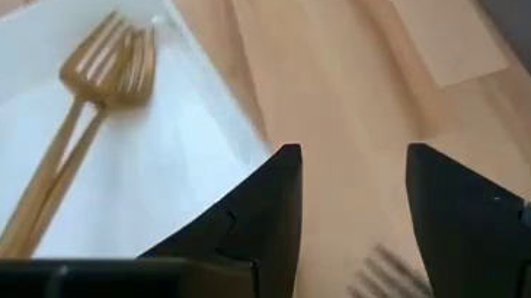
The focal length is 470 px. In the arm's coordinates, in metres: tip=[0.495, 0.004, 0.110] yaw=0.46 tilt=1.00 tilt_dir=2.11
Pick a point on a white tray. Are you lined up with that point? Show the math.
White tray: at (168, 127)
Spot straight below the gripper: (372, 281)
Offset right in the image ≈ -0.102 m
Offset up in the image ≈ 0.077 m
Image right, in the arm's axes = (cos(yaw), sin(yaw)) = (cos(0.46), sin(0.46)) = (0.896, 0.444)
Image up, in the arm's axes = (-sin(yaw), cos(yaw)) = (-0.444, 0.896)
Move = offset right * image right + offset up * image up = -0.102 * (0.896, 0.444) + 0.077 * (-0.444, 0.896) = (-0.126, 0.024) m
Target = tip + move = (0.495, 0.004) + (-0.126, 0.024) = (0.369, 0.028) m
Distance to move = sqrt((-0.126)^2 + 0.024^2) = 0.128 m
Lined up (within 0.02 m)? 0.128 >= 0.02, so no
